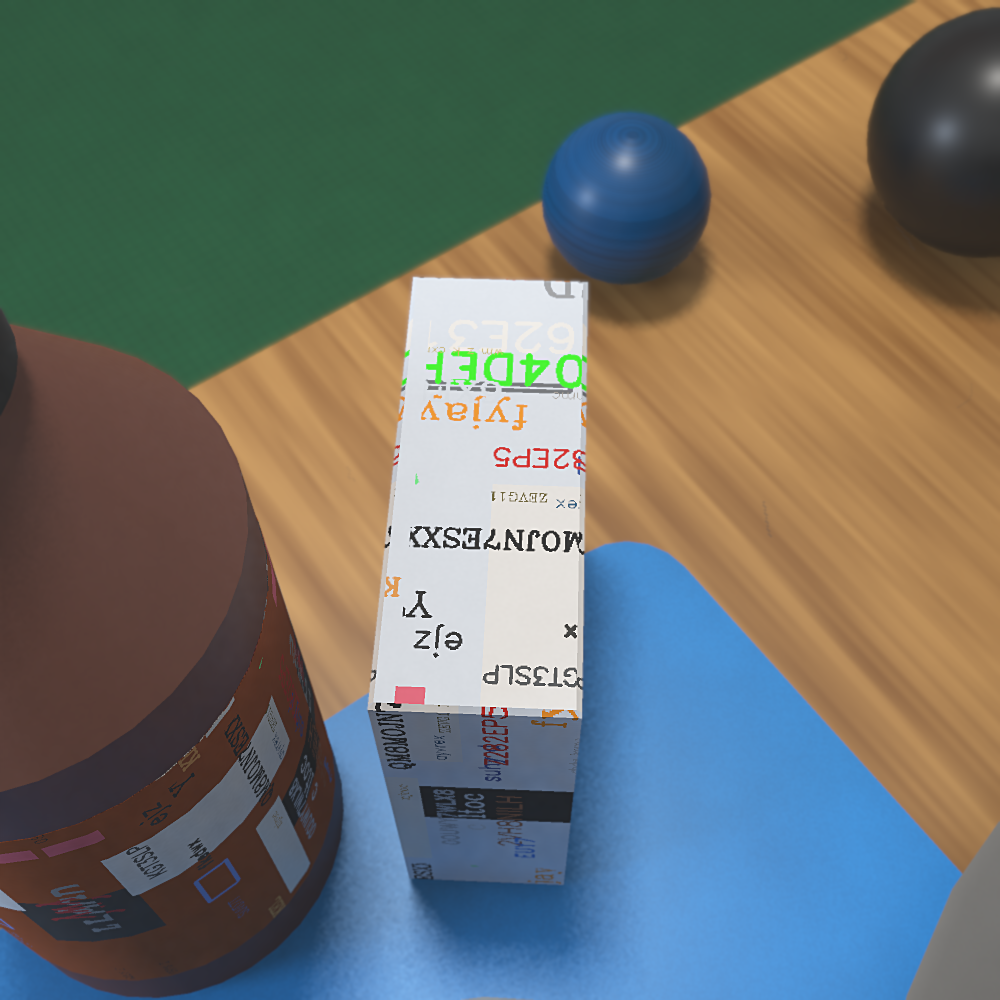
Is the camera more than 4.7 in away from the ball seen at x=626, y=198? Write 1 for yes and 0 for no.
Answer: 1
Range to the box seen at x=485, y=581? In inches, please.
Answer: About 7.3 in.
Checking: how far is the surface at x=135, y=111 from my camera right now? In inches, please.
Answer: About 61.7 in.
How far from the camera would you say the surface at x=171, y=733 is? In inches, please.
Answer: About 6.2 in.
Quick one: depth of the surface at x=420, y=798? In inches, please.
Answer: About 8.1 in.
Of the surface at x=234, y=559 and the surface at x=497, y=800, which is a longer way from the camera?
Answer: The surface at x=497, y=800.
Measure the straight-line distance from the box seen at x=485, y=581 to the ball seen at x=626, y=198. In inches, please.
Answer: About 5.3 in.
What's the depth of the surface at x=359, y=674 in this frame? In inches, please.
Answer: About 10.6 in.
